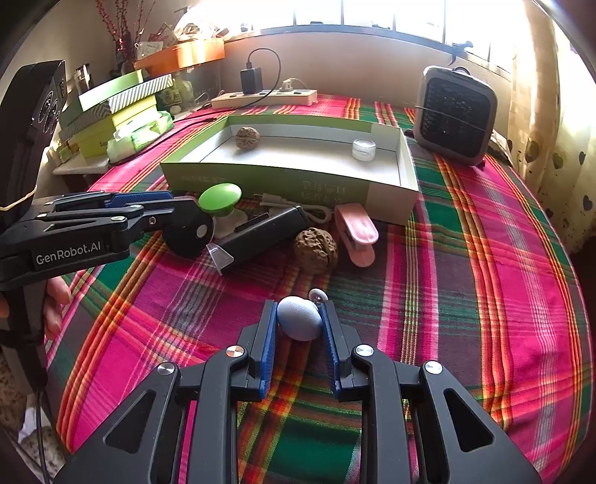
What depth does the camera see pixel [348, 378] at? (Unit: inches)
2.7 inches
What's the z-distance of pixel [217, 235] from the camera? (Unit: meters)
0.170 meters
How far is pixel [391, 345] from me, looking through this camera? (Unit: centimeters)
11.3 centimeters
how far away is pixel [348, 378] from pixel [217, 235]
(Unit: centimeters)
14.0 centimeters
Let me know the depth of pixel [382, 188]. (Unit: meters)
0.152 meters
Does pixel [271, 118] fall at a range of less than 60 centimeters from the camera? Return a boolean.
true
